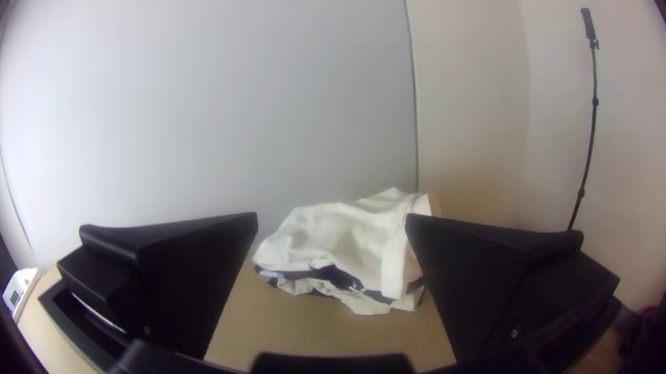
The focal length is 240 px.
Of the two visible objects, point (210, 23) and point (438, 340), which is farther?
point (210, 23)

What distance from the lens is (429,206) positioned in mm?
288

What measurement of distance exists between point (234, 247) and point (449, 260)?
7.8cm

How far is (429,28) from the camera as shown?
63.3 cm

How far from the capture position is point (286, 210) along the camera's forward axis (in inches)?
26.76

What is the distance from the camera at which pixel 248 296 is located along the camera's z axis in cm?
37.8

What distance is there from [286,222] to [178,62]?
0.467 metres

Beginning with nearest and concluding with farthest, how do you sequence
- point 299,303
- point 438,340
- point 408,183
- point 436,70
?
point 438,340, point 299,303, point 436,70, point 408,183

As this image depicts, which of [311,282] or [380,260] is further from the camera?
[311,282]

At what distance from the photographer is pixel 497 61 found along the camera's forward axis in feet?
1.582

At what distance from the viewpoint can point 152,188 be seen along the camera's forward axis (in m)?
0.515

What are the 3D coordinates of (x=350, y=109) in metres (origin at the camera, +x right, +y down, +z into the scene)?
(0.050, -0.144, 0.690)

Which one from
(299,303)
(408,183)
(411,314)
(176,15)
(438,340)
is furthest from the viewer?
(408,183)

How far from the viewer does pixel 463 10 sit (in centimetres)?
50.6

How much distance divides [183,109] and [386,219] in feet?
1.744

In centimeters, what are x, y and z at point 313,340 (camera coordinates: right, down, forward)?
(-3.0, 27.9, 28.6)

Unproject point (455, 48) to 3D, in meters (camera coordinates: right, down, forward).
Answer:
(0.359, -0.325, 0.582)

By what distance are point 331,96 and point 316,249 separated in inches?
18.40

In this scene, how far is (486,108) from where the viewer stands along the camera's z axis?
1.844 feet

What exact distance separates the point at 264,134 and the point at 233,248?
0.560m

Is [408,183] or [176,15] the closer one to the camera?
[176,15]

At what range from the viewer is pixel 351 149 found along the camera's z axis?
2.359ft

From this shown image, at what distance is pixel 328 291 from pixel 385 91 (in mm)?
594
